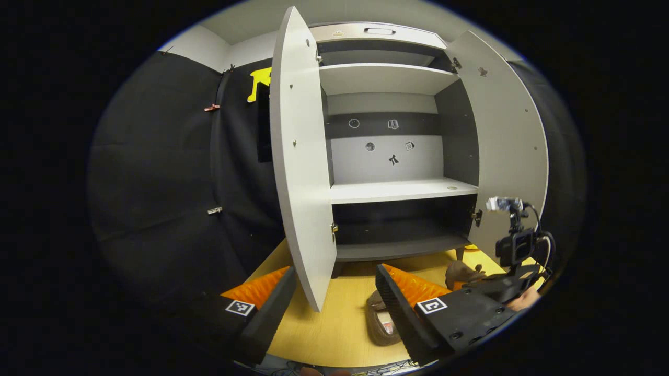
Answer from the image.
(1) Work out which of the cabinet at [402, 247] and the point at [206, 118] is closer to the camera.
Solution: the cabinet at [402, 247]
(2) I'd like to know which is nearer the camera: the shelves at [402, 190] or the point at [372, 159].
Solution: the shelves at [402, 190]
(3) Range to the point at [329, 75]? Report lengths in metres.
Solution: roughly 0.43 meters
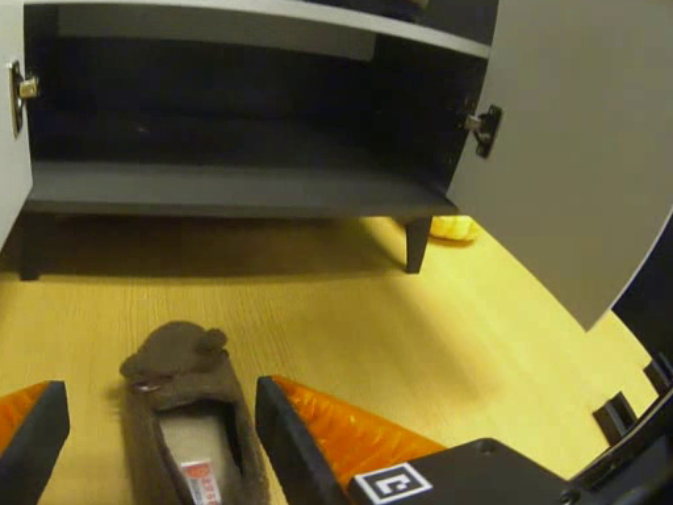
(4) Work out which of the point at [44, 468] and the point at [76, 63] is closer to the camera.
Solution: the point at [44, 468]
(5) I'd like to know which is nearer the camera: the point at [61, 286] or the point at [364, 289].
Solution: the point at [61, 286]
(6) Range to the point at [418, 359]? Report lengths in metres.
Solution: roughly 0.45 meters
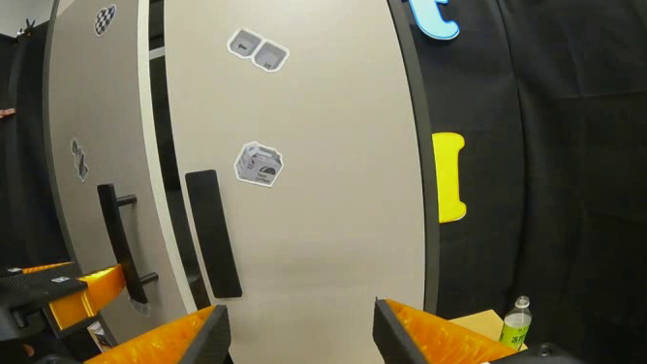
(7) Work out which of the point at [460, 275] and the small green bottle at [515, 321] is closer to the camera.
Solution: the small green bottle at [515, 321]
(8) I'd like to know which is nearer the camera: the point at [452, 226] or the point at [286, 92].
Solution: the point at [286, 92]
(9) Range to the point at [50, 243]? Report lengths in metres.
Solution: roughly 0.78 meters
